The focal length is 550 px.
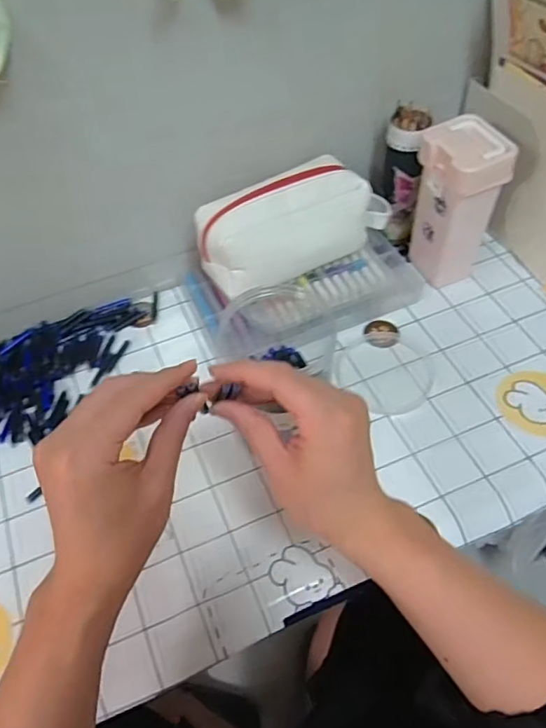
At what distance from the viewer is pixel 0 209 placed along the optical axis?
654 millimetres

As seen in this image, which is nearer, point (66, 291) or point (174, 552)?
point (174, 552)

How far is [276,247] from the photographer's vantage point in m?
0.58

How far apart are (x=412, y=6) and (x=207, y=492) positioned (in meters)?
0.56

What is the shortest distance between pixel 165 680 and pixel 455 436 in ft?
1.15

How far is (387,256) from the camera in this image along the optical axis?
0.70 m

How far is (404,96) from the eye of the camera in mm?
677

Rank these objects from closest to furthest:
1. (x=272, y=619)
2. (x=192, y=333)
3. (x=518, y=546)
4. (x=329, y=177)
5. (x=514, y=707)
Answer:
(x=514, y=707), (x=272, y=619), (x=329, y=177), (x=192, y=333), (x=518, y=546)

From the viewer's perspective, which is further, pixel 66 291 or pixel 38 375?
pixel 66 291

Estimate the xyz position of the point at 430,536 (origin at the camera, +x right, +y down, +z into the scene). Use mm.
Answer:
(108, 118, 382)

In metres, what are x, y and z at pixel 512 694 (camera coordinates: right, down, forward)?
(0.146, 0.201, 0.341)

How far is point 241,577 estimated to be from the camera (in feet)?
1.60

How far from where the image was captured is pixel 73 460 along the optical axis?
0.29 m

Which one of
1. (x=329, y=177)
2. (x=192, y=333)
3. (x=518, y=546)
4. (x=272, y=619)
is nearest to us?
(x=272, y=619)

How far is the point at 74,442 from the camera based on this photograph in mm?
297

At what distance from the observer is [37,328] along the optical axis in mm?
650

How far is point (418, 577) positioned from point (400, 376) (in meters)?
0.29

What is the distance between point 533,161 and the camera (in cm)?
63.2

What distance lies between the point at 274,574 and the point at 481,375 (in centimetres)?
31.3

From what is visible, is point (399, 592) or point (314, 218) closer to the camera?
point (399, 592)

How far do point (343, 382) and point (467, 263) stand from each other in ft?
0.75

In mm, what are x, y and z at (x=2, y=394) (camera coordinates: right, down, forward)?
(-294, 33, 592)

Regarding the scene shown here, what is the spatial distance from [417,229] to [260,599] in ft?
1.49
